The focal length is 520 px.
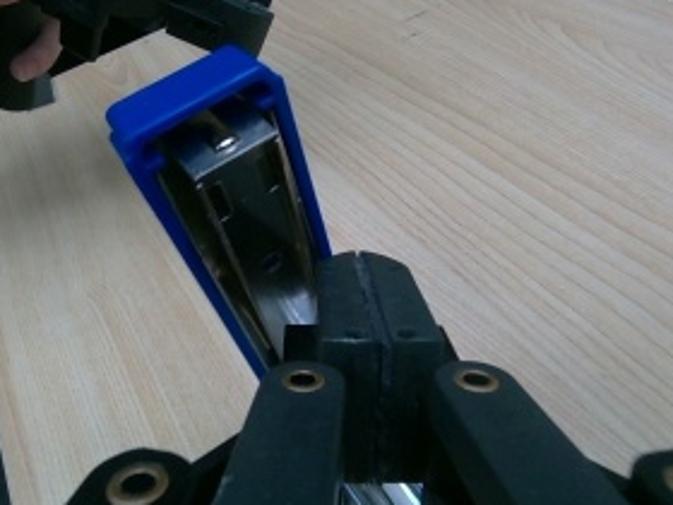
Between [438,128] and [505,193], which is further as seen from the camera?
[438,128]

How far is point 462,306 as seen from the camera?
20.3cm

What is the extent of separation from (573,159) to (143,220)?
0.693 ft

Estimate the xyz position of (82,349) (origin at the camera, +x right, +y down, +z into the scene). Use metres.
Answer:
(-0.107, 0.041, 0.215)

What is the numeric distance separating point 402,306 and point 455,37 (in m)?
0.296

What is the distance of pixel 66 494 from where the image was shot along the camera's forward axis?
17.4 cm

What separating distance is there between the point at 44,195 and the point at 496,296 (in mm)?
250

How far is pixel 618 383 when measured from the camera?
0.573 feet

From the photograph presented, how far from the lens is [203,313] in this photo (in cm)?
21.9

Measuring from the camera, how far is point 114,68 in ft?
1.256

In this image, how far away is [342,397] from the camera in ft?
0.221

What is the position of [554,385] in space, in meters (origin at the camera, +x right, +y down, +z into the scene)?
(0.072, 0.045, 0.177)

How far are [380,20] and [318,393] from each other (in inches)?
13.82

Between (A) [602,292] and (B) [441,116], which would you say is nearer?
(A) [602,292]

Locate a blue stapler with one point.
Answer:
(231,200)

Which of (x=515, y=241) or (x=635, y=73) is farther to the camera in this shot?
(x=635, y=73)

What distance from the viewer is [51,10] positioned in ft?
0.628

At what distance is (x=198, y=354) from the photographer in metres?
0.206
